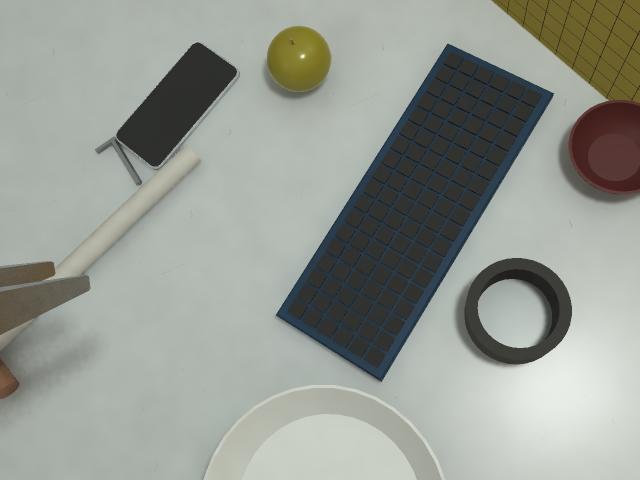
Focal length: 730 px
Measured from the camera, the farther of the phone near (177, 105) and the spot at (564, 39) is the spot at (564, 39).
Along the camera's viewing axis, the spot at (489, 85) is 31 inches out.
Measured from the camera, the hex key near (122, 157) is 33 inches away.
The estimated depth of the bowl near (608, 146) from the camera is 30 inches.
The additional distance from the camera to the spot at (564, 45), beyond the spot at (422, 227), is 11 inches.
